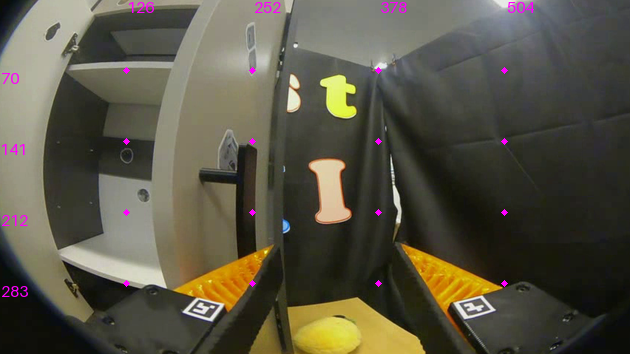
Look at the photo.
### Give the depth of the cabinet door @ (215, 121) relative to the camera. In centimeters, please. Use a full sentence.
The distance between the camera and the cabinet door @ (215, 121) comes out to 16.9 cm.

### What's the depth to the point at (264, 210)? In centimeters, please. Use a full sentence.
The point at (264, 210) lies at roughly 33.9 cm from the camera.

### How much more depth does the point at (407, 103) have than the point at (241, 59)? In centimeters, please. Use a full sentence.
From the camera, the point at (407, 103) is more distant than the point at (241, 59) by 75.6 cm.

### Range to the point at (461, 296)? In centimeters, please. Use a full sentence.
The point at (461, 296) sits 7.8 cm from the camera.

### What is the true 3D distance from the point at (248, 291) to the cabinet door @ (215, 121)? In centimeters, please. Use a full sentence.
The distance separating the point at (248, 291) and the cabinet door @ (215, 121) is roughly 14.0 cm.

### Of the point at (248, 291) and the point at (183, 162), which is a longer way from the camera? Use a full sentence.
Of the pair the point at (248, 291) and the point at (183, 162), the one farther out is the point at (183, 162).

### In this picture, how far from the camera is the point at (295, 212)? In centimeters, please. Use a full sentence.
The point at (295, 212) has a depth from the camera of 90.5 cm.

